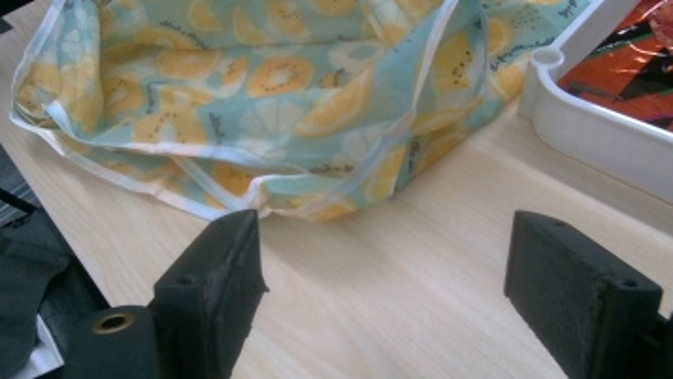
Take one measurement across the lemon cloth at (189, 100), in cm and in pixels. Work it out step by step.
Physical size: about 31.3 cm
Edges: (14, 100), (508, 100)
Size in the image = 508 - 14 = 494 px
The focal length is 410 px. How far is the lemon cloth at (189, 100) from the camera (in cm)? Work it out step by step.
Distance from the camera = focal length * physical size / size in the image = 410 * 31.3 / 494 = 26.0 cm
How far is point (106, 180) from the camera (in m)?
0.257
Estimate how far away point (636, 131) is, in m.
0.177
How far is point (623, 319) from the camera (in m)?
0.065
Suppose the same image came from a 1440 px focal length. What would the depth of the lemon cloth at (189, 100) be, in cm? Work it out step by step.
Distance from the camera = focal length * physical size / size in the image = 1440 * 31.3 / 494 = 91.2 cm
